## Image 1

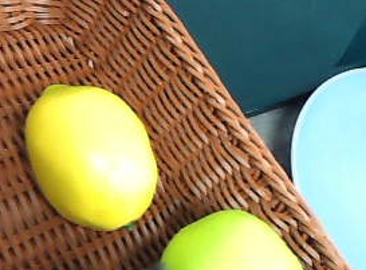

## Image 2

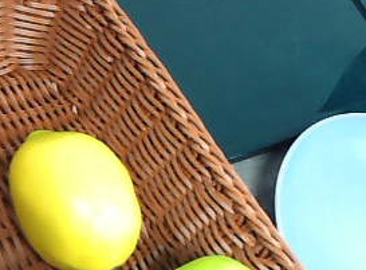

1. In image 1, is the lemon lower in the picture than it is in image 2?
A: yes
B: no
B: no
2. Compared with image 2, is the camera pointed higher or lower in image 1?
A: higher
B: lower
B: lower
